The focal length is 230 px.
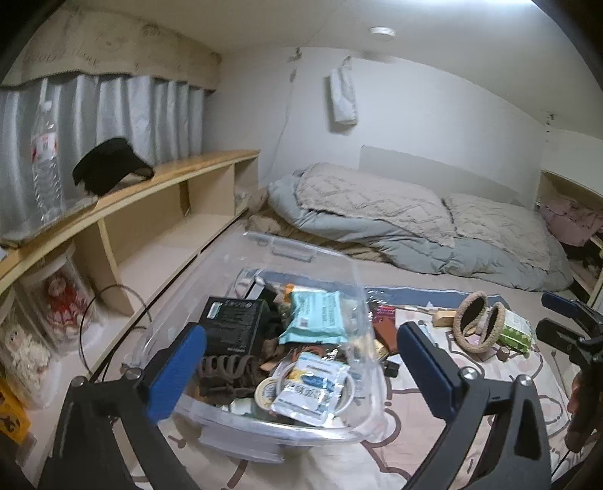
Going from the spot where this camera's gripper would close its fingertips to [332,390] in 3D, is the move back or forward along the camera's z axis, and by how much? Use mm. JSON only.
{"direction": "forward", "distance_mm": 114}

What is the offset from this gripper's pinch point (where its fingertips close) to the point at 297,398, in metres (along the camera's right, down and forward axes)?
(-0.002, 0.129, 0.105)

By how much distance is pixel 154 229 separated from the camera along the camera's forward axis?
33.29 inches

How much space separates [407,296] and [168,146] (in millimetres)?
1240

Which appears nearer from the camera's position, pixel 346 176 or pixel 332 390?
pixel 332 390

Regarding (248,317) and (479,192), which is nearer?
(248,317)

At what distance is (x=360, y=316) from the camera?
1.122ft

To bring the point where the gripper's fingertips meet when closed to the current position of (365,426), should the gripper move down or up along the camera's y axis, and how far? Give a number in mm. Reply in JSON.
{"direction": "down", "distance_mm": 128}

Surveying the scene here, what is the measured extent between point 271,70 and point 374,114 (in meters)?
0.655

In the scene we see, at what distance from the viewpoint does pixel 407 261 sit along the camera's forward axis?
0.847 meters

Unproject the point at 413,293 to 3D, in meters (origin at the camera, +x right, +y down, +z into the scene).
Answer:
(0.376, 0.116, 0.687)

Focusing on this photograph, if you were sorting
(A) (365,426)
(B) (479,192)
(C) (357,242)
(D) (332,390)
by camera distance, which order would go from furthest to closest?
(B) (479,192)
(C) (357,242)
(D) (332,390)
(A) (365,426)

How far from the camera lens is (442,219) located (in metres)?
0.848

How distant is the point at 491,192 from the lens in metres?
1.058

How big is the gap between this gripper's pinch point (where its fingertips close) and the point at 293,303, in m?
0.304

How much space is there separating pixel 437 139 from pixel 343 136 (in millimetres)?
563

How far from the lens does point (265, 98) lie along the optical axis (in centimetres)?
112.1

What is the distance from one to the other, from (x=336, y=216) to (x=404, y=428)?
0.747 metres

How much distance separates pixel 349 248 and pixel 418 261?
28.7cm

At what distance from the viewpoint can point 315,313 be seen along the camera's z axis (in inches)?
15.50

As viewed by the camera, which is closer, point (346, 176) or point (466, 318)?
point (466, 318)

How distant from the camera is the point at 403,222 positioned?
85.1 centimetres

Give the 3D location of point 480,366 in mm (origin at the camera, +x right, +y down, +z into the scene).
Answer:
(469, 281, 411)

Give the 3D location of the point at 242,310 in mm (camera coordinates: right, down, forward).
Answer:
(-87, 81, 347)

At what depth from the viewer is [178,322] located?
0.270 meters

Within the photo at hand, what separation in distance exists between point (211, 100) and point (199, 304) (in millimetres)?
1415

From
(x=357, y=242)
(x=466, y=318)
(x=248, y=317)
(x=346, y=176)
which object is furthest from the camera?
(x=346, y=176)
